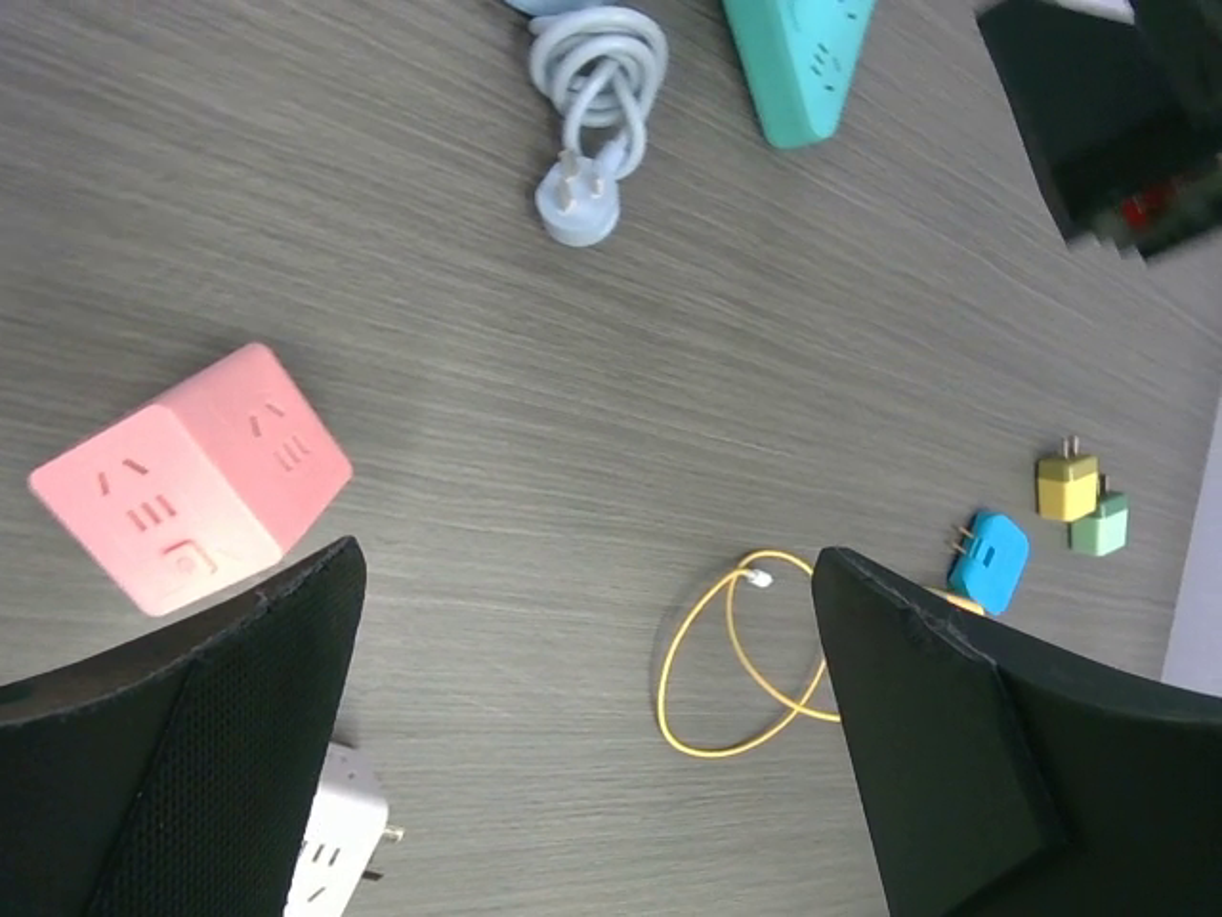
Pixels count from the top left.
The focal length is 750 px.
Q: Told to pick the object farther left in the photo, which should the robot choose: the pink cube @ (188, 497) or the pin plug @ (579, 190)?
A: The pink cube
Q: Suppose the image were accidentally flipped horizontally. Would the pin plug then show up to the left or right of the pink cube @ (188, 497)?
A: Left
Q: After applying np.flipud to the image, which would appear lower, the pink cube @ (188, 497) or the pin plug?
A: The pin plug
